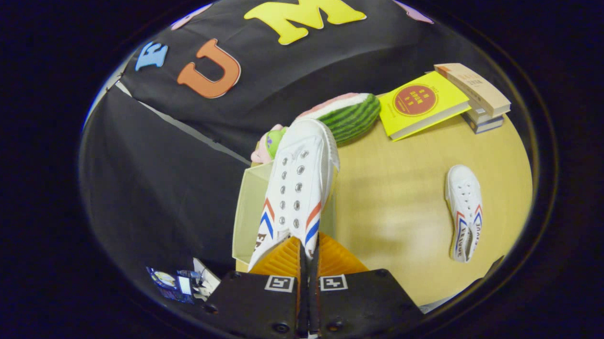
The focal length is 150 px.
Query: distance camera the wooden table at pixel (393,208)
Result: That's 29.5cm.
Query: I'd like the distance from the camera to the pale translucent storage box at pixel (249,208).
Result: It's about 37.5cm away.
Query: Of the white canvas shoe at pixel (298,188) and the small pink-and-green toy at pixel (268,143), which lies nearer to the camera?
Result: The white canvas shoe is nearer.
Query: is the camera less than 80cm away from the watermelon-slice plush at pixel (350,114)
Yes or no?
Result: Yes.
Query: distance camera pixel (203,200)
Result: I'd say 81.2cm.
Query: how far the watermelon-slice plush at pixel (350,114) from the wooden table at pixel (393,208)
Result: About 28.0cm apart.
